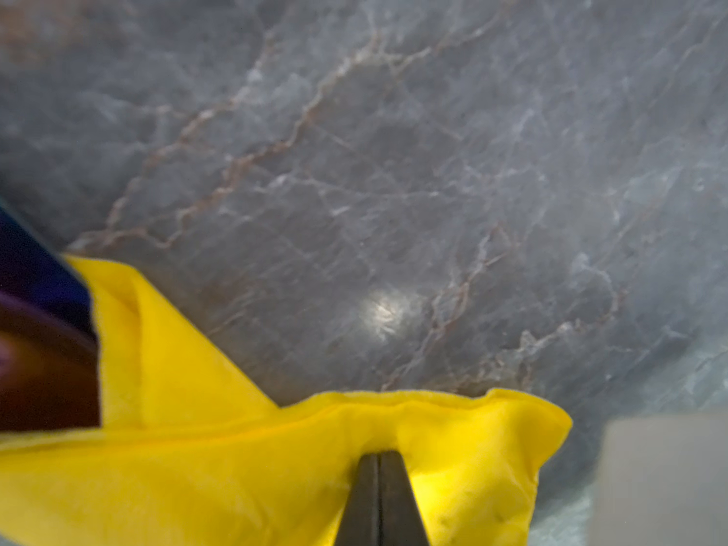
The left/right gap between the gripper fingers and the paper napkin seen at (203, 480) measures 37 millimeters to the left.
